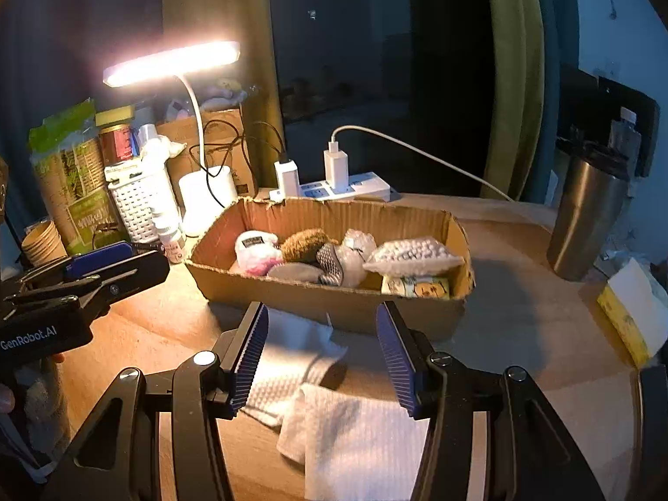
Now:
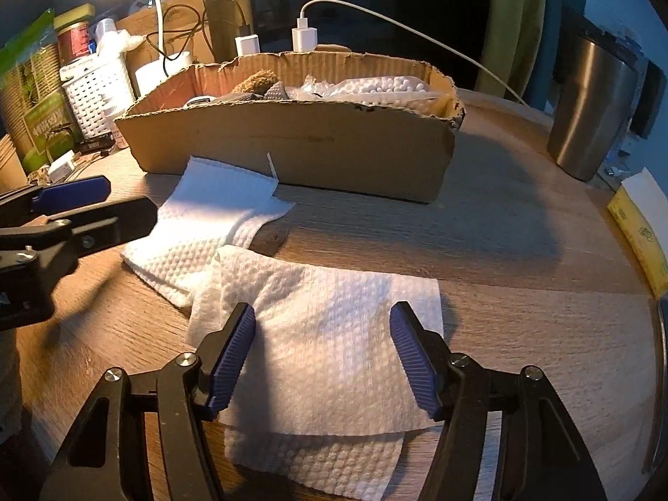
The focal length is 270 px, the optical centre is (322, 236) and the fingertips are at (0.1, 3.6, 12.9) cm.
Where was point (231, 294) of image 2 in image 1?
[313, 416]
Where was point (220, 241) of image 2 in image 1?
[298, 380]
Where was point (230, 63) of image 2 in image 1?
[278, 202]
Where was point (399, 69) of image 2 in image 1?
[424, 220]
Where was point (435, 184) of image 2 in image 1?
[450, 331]
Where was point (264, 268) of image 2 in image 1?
[336, 400]
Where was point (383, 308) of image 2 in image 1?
[413, 425]
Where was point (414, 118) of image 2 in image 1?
[437, 301]
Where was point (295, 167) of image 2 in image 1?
[346, 320]
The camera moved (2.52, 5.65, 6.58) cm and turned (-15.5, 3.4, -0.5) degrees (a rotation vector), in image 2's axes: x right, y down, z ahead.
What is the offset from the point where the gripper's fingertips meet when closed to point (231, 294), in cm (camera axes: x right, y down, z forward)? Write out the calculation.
In image 1: (313, 416)
Lens distortion: noticeable, but triangulation still works here
With the camera's turn undone = (313, 416) rotated by (15.5, -3.4, 0.5) degrees = (298, 325)
Disparity in x = 298 - 231 = 67 px
Pixels from centre = 298 - 322 = -24 px
Depth = (focal length * move right - pixels from centre * move ahead) / disparity = (270 * 2.52 - (-24) * 6.58) / 67 = (680.4 - (-157.92)) / 67 = 838.32 / 67 = 12.5 cm
Right of the camera: about -4.5 cm
Down from the camera: about 2.8 cm
From the fingertips = (right, down, depth) - fingertips = (-4.5, 2.8, 12.5) - (0.1, 3.6, 12.9) = (-4.6, -0.8, -0.4) cm
Would the fingertips close on that exact spot? maybe
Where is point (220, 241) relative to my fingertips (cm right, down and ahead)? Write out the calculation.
In image 1: (298, 380)
Lens distortion: noticeable, but triangulation still works here
With the camera's turn undone = (298, 380) rotated by (15.5, -3.4, 0.5) degrees = (284, 297)
Disparity in x = 284 - 220 = 64 px
Pixels from centre = 284 - 322 = -38 px
Depth = (focal length * move right - pixels from centre * move ahead) / disparity = (270 * 2.52 - (-38) * 6.58) / 64 = (680.4 - (-250.04)) / 64 = 930.44 / 64 = 14.5 cm
Right of the camera: about -5.8 cm
Down from the camera: about 0.3 cm
From the fingertips = (right, down, depth) - fingertips = (-5.8, 0.3, 14.5) - (0.1, 3.6, 12.9) = (-5.9, -3.3, 1.6) cm
Would the fingertips close on that exact spot? no
